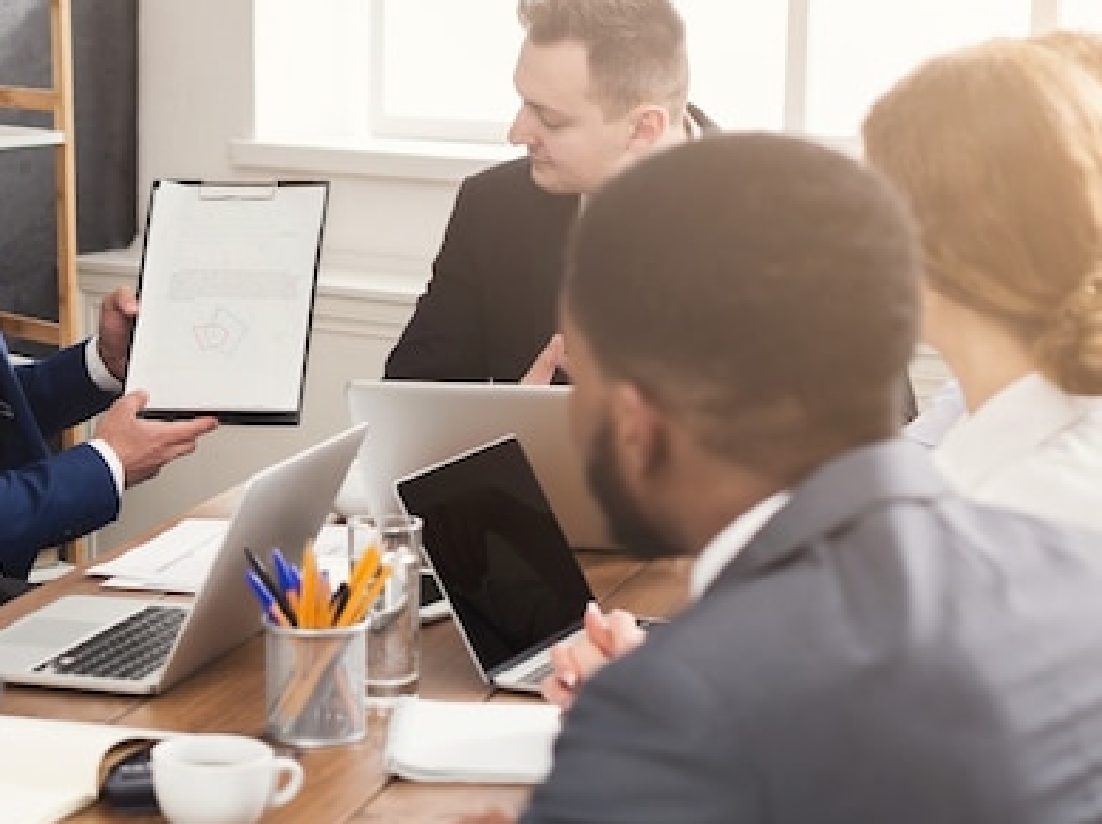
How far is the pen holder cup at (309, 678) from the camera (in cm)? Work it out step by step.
Opposite edges: (315, 630), (315, 747)
Actual size across the view: about 9.8 cm
Apparent size = 747 - 630 = 117 px
Focal length: about 2390 px
Distance = focal length * actual size / apparent size = 2390 * 9.8 / 117 = 200.2 cm
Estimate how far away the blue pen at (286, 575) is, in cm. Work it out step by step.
Opposite edges: (276, 549), (294, 592)
Actual size across the view: about 4.0 cm
Apparent size = sqrt((294 - 276)^2 + (592 - 549)^2) = 47 px
Distance = focal length * actual size / apparent size = 2390 * 4.0 / 47 = 203.4 cm
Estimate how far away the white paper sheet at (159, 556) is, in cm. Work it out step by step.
Opposite edges: (103, 586), (228, 522)
Actual size across the view: about 15.5 cm
Apparent size = sqrt((228 - 103)^2 + (586 - 522)^2) = 140 px
Distance = focal length * actual size / apparent size = 2390 * 15.5 / 140 = 264.6 cm
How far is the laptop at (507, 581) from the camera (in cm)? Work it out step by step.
Opposite edges: (432, 466), (537, 694)
Actual size across the view: about 24.4 cm
Apparent size = sqrt((537 - 432)^2 + (694 - 466)^2) = 251 px
Distance = focal length * actual size / apparent size = 2390 * 24.4 / 251 = 232.3 cm
